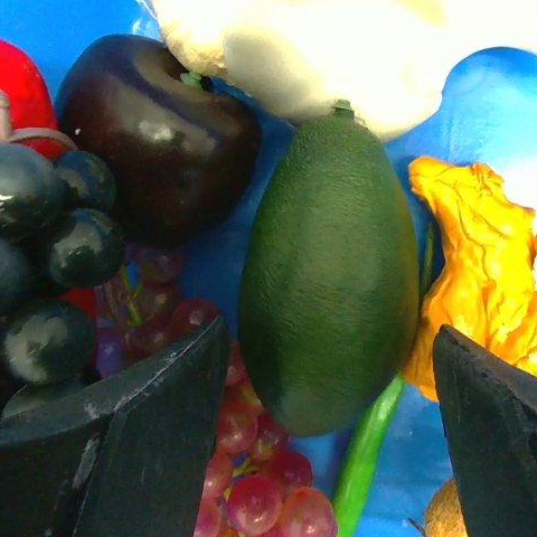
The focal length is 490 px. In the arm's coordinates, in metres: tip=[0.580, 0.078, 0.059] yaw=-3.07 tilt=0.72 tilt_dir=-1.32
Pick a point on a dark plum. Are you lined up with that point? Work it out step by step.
Dark plum: at (154, 134)
Where the gripper would land if it went straight down: (328, 334)
Error right in the image ~ -0.043 m
Error up in the image ~ 0.058 m
Image right, in the arm's axes = (cos(yaw), sin(yaw)) = (cos(-3.07), sin(-3.07)) = (-0.997, -0.072)
Image up, in the arm's axes = (-sin(yaw), cos(yaw)) = (0.072, -0.997)
Move = error right * image right + error up * image up = -0.043 * (-0.997, -0.072) + 0.058 * (0.072, -0.997) = (0.047, -0.055) m
New position = tip + move = (0.580, 0.078) + (0.047, -0.055) = (0.627, 0.023) m
Length of the move = sqrt(0.047**2 + (-0.055)**2) = 0.072 m
Lined up (within 0.02 m)? 0.072 >= 0.02, so no
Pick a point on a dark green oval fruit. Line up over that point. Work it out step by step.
Dark green oval fruit: at (329, 269)
Where the gripper would land if it went straight down: (328, 334)
Error right in the image ~ 0.005 m
Error up in the image ~ 0.024 m
Image right, in the arm's axes = (cos(yaw), sin(yaw)) = (cos(-3.07), sin(-3.07)) = (-0.997, -0.072)
Image up, in the arm's axes = (-sin(yaw), cos(yaw)) = (0.072, -0.997)
Move = error right * image right + error up * image up = 0.005 * (-0.997, -0.072) + 0.024 * (0.072, -0.997) = (-0.003, -0.024) m
New position = tip + move = (0.580, 0.078) + (-0.003, -0.024) = (0.577, 0.054) m
Length of the move = sqrt((-0.003)**2 + (-0.024)**2) = 0.024 m
Lined up before the move (within 0.02 m)? 0.024 >= 0.02, so no
